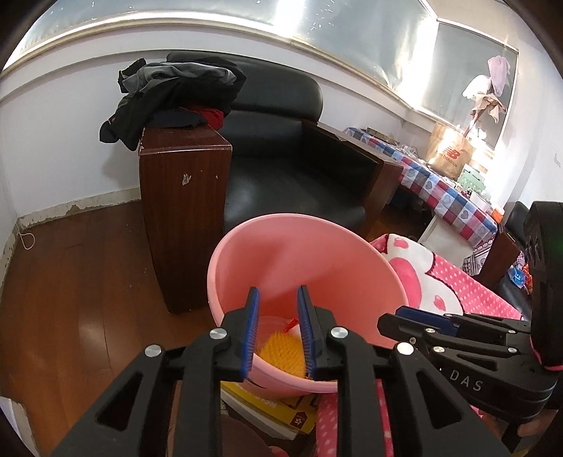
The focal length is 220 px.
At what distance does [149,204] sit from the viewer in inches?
14.39

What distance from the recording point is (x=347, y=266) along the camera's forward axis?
306 millimetres

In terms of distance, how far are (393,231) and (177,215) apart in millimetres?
1476

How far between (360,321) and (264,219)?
0.191 metres

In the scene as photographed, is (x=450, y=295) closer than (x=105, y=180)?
Yes

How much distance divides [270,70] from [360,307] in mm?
1050

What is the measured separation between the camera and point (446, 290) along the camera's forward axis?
295 mm

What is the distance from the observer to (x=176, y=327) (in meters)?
0.604

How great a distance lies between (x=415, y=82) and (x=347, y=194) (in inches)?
70.77

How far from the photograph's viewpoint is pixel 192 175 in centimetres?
37.8

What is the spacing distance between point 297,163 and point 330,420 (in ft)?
3.143

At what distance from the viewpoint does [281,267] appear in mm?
330

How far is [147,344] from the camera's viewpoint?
526 millimetres

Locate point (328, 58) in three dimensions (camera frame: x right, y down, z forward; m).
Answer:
(0.286, -1.054, 0.921)

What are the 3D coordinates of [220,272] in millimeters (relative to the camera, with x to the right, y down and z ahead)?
(-58, 33, 205)

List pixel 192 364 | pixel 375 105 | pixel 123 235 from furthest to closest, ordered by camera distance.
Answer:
1. pixel 375 105
2. pixel 123 235
3. pixel 192 364

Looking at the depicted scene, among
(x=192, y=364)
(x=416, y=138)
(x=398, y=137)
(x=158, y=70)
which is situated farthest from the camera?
(x=398, y=137)

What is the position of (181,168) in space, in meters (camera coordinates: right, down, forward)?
(-0.180, -0.129, 0.356)

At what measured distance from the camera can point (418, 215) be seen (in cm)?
174.3

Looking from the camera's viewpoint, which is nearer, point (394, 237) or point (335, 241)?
point (335, 241)

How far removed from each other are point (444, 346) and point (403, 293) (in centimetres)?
14.9

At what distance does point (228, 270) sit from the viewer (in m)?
0.229

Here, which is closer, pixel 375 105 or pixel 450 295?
pixel 450 295
